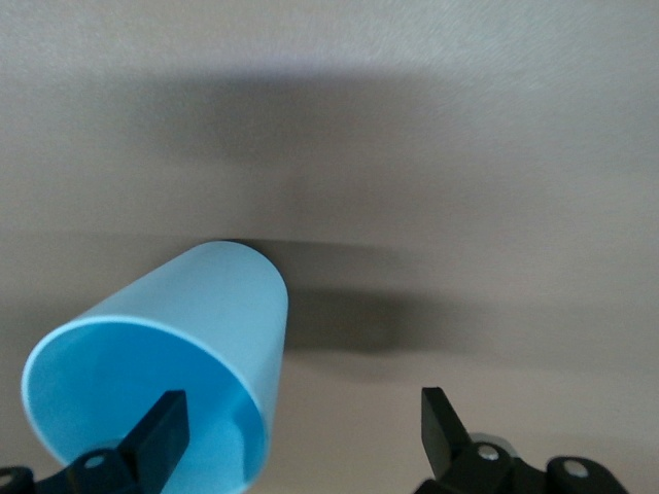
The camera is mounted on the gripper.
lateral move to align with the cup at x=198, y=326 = left: 3.0 centimeters
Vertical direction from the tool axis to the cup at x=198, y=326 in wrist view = up
